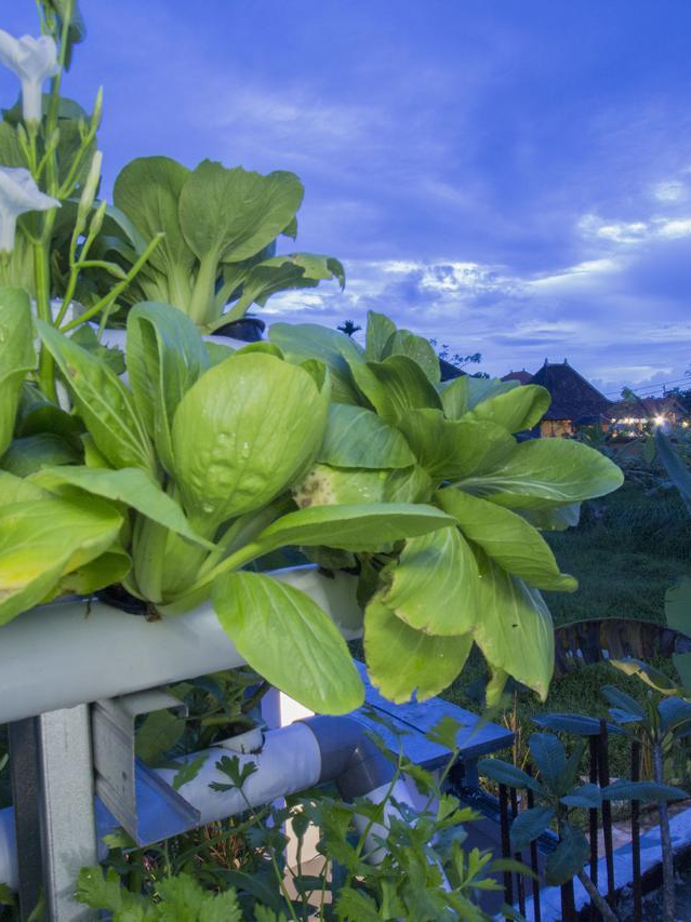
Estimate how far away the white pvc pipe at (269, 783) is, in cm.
49.4
